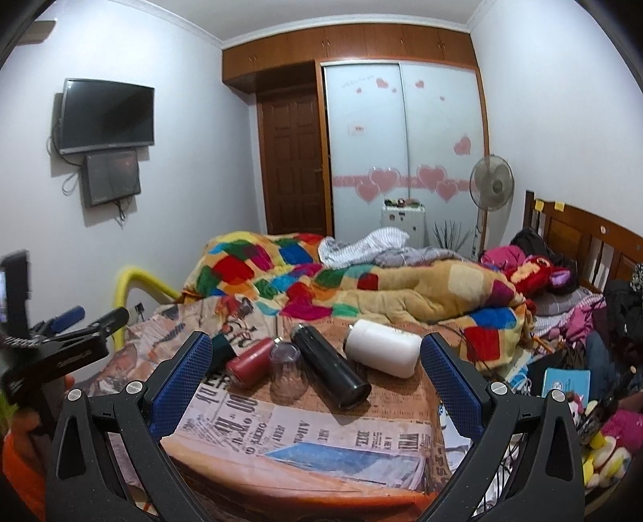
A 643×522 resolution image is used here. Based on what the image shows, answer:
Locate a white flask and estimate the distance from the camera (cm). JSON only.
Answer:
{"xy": [382, 353], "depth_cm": 40.1}

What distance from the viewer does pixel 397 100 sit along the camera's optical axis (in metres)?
1.77

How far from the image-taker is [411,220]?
1.82m

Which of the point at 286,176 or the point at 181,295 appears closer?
the point at 181,295

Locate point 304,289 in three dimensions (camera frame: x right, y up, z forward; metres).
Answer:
(-0.032, -0.086, 0.897)

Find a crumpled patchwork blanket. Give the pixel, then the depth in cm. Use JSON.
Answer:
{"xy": [322, 281], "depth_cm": 98.4}

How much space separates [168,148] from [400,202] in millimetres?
1896

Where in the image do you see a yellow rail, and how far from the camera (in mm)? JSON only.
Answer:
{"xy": [134, 274], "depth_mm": 1237}

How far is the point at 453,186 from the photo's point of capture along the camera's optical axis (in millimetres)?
1919

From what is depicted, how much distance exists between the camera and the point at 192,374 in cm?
9.0

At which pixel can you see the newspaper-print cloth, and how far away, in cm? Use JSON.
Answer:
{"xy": [322, 438], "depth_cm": 31.9}

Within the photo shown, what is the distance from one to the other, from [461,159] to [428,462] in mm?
2316

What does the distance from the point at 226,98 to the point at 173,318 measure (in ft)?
7.92

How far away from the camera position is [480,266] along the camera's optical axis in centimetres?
71.3

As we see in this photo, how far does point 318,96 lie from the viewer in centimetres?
187.5

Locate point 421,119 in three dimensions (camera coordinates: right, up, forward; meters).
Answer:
(0.959, 1.301, 1.780)

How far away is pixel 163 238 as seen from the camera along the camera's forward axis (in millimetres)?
1552

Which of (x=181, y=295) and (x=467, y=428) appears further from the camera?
(x=181, y=295)

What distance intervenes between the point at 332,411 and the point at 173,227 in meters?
1.77

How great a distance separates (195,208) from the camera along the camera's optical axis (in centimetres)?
190.3

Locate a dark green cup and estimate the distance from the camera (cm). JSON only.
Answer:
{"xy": [223, 349], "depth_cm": 45.5}

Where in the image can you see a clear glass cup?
(286, 370)

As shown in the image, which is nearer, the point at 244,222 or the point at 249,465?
the point at 249,465
